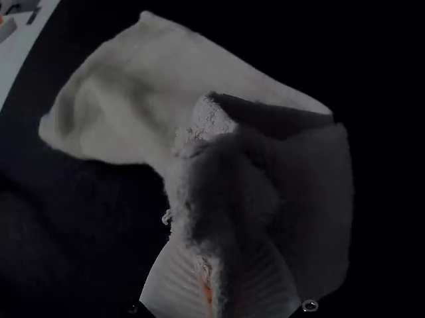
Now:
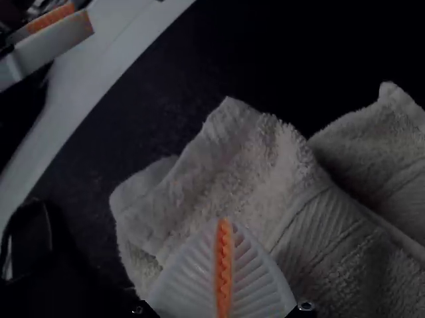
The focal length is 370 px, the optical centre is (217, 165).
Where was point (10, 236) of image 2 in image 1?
out of view
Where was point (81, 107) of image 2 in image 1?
out of view
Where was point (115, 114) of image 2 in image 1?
[20, 98]
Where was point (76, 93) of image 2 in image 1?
out of view
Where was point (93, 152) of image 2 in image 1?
[11, 125]
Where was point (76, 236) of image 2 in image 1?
[12, 174]
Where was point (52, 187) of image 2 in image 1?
out of view
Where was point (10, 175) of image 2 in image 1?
out of view
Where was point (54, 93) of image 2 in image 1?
out of view
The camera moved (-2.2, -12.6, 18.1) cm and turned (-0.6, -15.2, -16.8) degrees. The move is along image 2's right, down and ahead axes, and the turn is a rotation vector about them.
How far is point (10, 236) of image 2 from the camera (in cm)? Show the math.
Same point in image 1: out of view, so can't triangulate
Depth by eye ≈ 44.7 cm
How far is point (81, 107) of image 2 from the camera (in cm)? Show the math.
Same point in image 1: out of view, so can't triangulate
Depth by eye ≈ 49.8 cm
